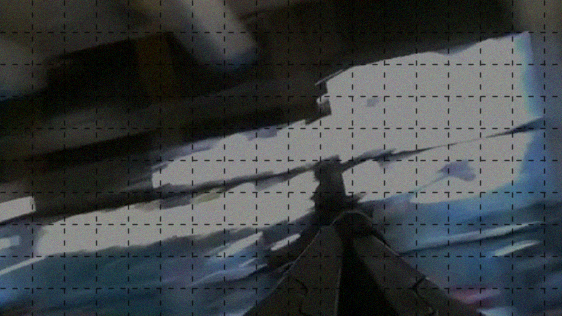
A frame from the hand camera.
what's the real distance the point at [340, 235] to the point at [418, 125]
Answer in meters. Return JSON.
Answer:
{"answer_m": 3.45}
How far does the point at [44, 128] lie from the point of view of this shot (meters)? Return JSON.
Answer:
{"answer_m": 3.66}
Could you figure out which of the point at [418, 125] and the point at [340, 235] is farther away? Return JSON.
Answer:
{"answer": "point at [418, 125]"}
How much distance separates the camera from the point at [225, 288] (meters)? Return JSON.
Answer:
{"answer_m": 3.35}
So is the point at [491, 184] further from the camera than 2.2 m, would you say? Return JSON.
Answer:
{"answer": true}
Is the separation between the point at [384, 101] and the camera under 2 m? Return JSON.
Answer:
{"answer": false}
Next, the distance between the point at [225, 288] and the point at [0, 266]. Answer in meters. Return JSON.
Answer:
{"answer_m": 2.05}
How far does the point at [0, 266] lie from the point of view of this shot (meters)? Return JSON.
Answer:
{"answer_m": 3.50}
